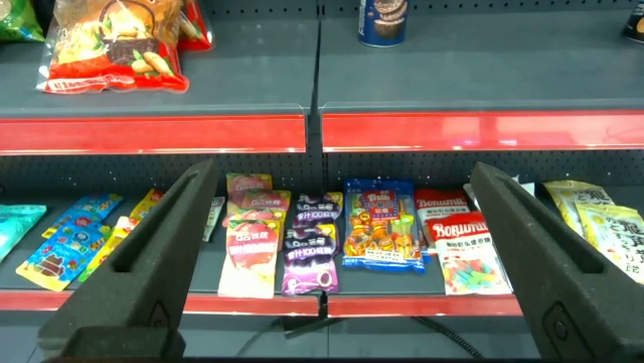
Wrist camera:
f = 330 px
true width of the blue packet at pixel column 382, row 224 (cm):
15
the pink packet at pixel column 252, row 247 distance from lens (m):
0.67
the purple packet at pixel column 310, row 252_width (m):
0.09
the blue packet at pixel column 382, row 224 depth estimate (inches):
27
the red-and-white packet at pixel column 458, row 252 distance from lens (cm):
65
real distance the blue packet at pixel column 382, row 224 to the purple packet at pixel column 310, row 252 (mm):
163
